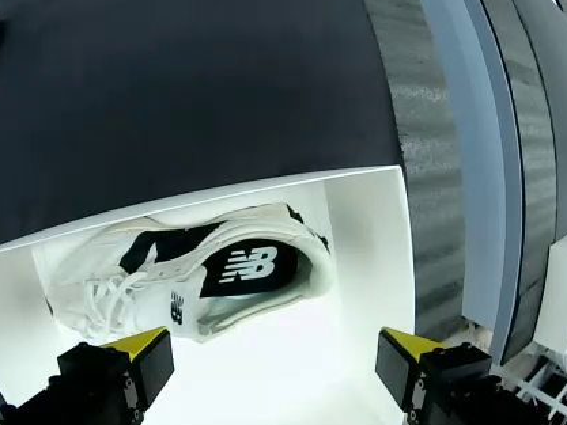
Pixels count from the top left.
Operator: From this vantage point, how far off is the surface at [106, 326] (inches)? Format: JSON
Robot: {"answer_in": 7.7}
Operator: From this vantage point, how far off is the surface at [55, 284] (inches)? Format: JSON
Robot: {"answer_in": 8.5}
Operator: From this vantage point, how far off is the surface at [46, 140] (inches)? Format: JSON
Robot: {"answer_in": 9.5}
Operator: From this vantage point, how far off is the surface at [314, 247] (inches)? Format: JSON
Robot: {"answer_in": 9.0}
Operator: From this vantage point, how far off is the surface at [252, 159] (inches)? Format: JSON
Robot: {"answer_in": 12.0}
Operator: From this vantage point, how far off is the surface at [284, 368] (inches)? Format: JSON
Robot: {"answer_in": 13.1}
